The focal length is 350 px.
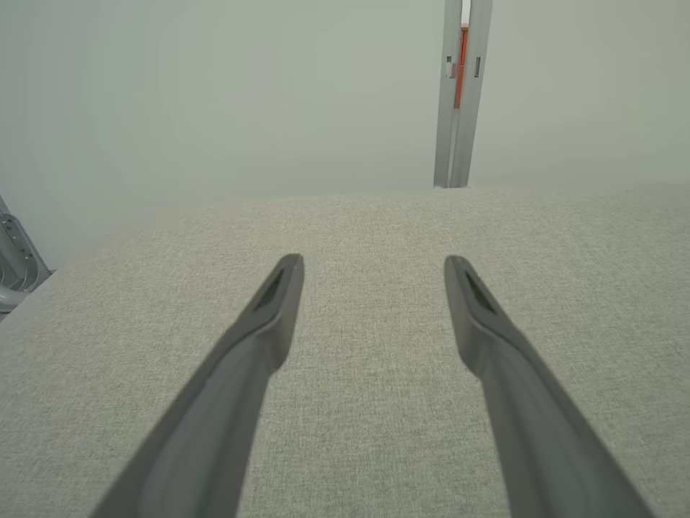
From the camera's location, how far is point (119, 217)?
82.0 centimetres

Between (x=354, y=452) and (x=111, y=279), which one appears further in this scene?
(x=111, y=279)

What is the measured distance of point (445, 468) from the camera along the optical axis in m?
0.181

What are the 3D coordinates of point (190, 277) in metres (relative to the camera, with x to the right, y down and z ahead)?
(-0.141, 0.017, 0.328)

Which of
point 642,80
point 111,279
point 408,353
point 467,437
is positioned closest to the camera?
point 467,437

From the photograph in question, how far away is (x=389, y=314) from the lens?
26.4 centimetres

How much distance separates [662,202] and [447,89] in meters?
0.422

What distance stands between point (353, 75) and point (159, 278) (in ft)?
1.720

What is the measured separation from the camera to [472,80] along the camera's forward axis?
64.9 cm

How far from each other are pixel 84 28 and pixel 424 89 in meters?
0.627

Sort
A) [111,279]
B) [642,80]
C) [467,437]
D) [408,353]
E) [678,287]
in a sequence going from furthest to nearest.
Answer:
[642,80], [111,279], [678,287], [408,353], [467,437]

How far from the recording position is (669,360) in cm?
21.3

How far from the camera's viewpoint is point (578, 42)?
0.603 metres

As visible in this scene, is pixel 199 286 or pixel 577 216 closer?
pixel 199 286

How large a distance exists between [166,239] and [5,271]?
79.1 cm

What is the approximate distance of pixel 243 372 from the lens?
69 millimetres

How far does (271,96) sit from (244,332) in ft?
2.288

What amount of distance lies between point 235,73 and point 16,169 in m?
0.536

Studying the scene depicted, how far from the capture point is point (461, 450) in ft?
0.614

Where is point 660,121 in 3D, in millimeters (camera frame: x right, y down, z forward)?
(665, -290, 677)

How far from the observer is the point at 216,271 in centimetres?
33.1

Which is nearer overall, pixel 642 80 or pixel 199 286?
pixel 199 286

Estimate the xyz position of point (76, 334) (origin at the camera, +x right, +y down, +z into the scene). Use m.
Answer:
(-0.212, 0.060, 0.284)
